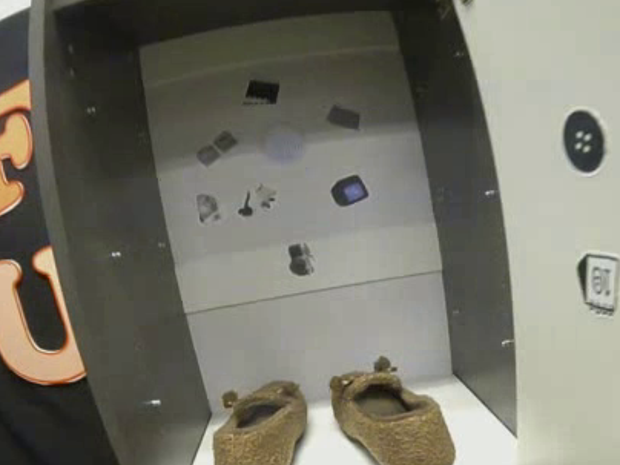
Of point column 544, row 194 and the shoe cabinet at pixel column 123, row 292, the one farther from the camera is the shoe cabinet at pixel column 123, row 292.
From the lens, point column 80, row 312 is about 36 centimeters away.
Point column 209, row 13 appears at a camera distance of 59 centimeters.
